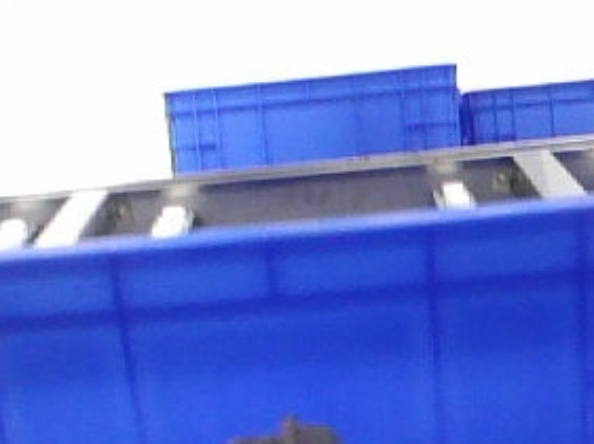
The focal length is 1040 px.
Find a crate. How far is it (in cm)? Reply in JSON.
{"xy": [402, 108], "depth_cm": 150.6}
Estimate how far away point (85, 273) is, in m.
0.461
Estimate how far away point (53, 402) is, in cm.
48.1
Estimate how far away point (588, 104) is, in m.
1.819
